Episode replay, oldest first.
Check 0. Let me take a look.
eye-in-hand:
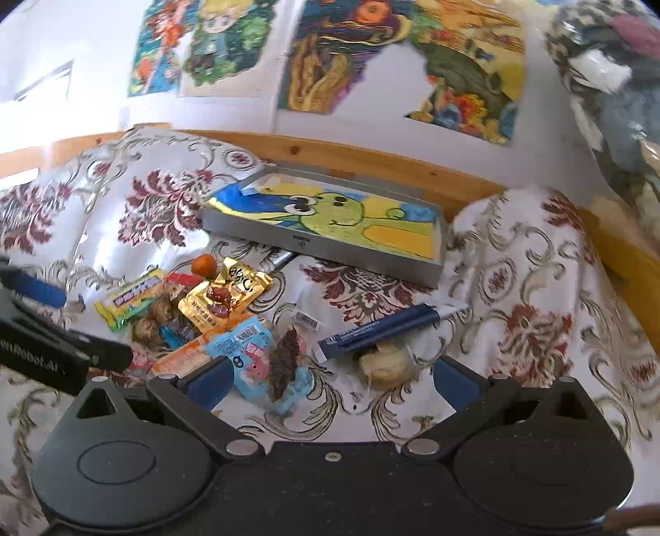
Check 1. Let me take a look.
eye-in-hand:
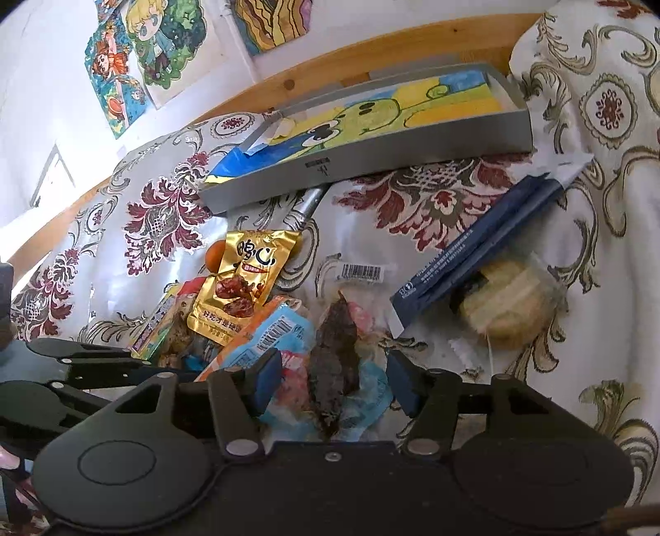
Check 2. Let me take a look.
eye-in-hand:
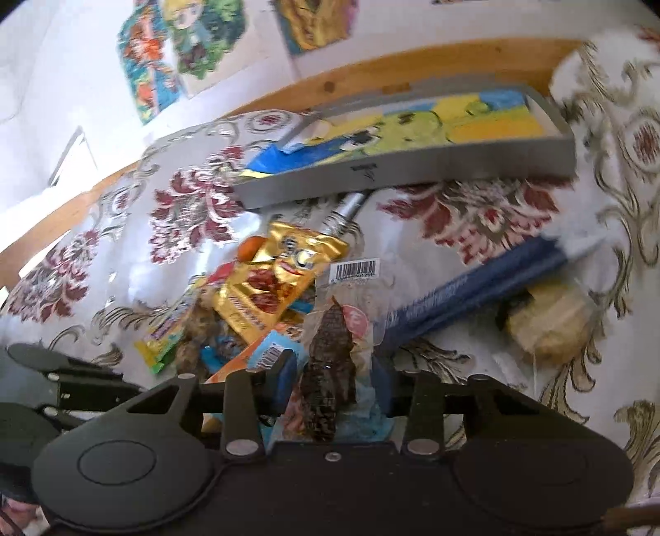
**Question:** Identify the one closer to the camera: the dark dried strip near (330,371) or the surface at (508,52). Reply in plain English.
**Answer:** Looks like the dark dried strip near (330,371).

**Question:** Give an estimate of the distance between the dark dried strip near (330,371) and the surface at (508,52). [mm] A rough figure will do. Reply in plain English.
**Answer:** Around 482 mm, point to point.

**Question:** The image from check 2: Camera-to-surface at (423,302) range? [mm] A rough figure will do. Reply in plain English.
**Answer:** 186 mm from the camera.

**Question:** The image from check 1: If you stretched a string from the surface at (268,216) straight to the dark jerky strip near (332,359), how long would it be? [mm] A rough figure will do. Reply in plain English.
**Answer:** Close to 217 mm.

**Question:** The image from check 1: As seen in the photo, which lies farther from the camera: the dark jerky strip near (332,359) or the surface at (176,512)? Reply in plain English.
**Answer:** The dark jerky strip near (332,359), it's more distant.

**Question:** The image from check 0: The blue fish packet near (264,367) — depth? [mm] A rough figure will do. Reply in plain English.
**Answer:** I'd say 263 mm.

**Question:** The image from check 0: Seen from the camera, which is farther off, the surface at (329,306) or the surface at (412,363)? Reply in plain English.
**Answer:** The surface at (329,306) is deeper.

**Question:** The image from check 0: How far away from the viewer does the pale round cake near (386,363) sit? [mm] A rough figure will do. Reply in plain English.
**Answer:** Roughly 284 mm from the viewpoint.

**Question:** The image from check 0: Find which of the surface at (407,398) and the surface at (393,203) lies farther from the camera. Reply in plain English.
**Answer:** The surface at (393,203) is more distant.

